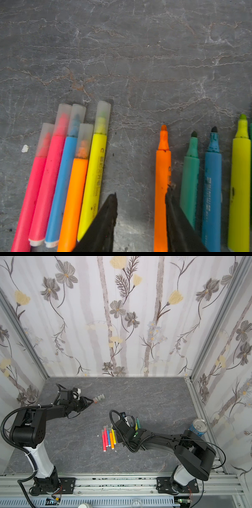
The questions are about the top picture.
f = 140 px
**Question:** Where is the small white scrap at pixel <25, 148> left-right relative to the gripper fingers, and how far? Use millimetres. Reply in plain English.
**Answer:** Measured sideways from the fingers, the position of the small white scrap at pixel <25, 148> is 134 mm to the left.

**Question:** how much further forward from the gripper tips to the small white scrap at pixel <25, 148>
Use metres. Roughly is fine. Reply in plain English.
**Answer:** Along where the gripper points, the separation between its tips and the small white scrap at pixel <25, 148> is 0.08 m.

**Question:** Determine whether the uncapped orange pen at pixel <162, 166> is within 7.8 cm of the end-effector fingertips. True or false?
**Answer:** true

